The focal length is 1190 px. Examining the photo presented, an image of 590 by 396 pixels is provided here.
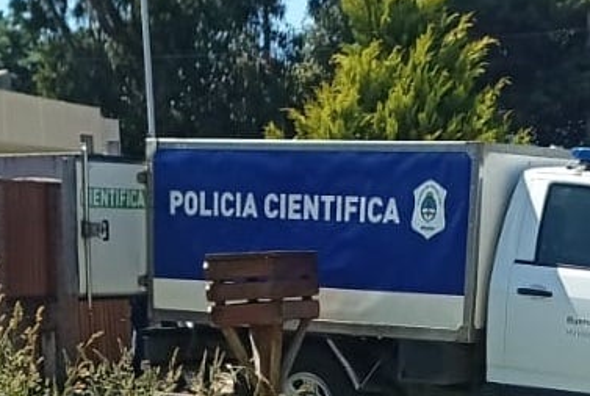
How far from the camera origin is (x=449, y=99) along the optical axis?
782 inches

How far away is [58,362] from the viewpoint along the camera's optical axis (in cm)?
1239

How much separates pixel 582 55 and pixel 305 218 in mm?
23622

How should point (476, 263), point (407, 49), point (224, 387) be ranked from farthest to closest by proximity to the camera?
point (407, 49)
point (224, 387)
point (476, 263)

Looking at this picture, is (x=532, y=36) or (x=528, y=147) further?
(x=532, y=36)

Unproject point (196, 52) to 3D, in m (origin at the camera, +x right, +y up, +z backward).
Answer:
(-2.68, 3.96, -32.58)

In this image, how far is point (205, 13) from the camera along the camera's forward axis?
104 feet

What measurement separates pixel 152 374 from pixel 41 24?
30.3m

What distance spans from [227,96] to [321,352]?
24573 mm

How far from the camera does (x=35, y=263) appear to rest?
12.5 m

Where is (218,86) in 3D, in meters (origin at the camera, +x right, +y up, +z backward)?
(-2.11, 3.07, -33.06)

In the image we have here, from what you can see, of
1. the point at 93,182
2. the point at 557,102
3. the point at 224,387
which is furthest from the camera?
the point at 557,102

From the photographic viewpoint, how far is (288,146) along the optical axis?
8950mm

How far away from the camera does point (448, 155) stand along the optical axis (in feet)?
27.2

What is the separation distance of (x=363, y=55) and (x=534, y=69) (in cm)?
1217

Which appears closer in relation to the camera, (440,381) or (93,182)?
(440,381)

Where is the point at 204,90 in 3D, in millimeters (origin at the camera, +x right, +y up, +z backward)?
(-2500, 2979, -33039)

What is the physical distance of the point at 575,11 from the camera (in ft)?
103

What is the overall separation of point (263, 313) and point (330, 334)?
140 centimetres

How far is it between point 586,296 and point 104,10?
26.8 meters

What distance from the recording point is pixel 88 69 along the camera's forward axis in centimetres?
3301

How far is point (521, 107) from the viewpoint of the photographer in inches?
1210
